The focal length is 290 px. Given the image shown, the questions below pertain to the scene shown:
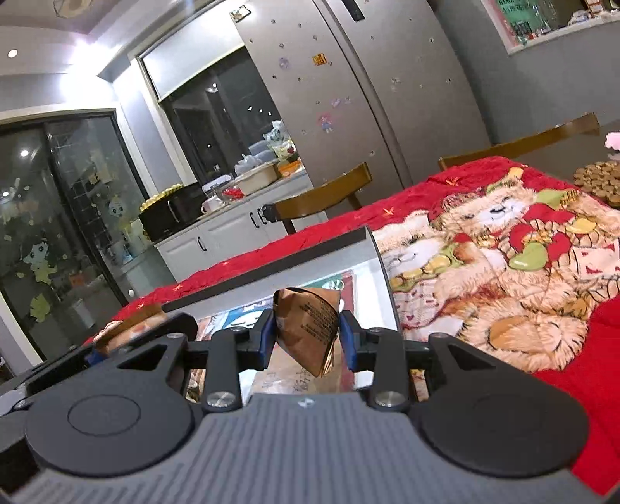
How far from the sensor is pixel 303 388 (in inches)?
7.01

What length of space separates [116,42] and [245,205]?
1.864 metres

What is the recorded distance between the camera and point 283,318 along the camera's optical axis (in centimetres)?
12.7

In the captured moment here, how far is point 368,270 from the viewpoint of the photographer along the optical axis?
0.282 m

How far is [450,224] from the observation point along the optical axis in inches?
11.85

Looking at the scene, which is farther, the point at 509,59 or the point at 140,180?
the point at 140,180

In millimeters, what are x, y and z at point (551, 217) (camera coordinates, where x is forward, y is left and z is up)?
(200, -232, 28)

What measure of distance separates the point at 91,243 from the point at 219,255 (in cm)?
94.8

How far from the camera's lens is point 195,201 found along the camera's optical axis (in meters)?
2.034

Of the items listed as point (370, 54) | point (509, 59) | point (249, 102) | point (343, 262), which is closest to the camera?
point (343, 262)

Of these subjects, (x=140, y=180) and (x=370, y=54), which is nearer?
(x=370, y=54)

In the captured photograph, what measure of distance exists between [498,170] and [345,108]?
99.0cm

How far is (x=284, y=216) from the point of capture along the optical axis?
1124mm

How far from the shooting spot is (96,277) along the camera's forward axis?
156.8 centimetres

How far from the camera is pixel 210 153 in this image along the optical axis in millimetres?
2203

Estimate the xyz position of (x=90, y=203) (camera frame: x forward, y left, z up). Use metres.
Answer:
(1.653, 1.571, 0.309)

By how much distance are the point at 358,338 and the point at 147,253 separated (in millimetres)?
2443
